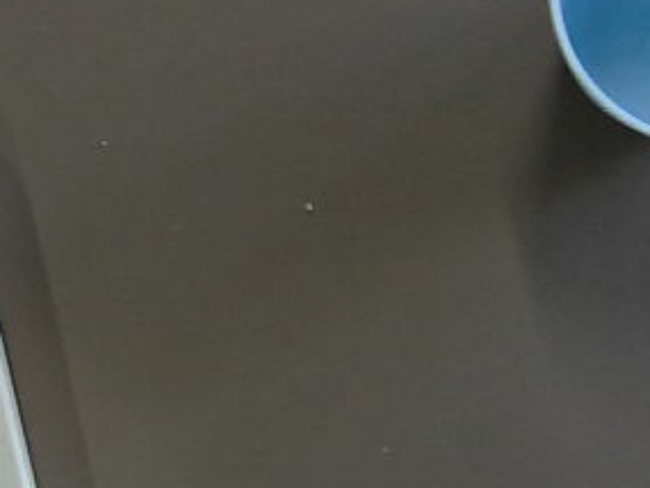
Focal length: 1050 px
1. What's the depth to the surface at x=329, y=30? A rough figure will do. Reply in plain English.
13 inches from the camera.
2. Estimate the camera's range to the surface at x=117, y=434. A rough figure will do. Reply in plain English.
It's 14 inches away.
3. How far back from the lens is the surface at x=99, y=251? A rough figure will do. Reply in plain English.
14 inches or so.
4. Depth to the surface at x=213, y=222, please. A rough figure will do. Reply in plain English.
14 inches, roughly.
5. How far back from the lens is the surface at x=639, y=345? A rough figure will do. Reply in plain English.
Close to 13 inches.
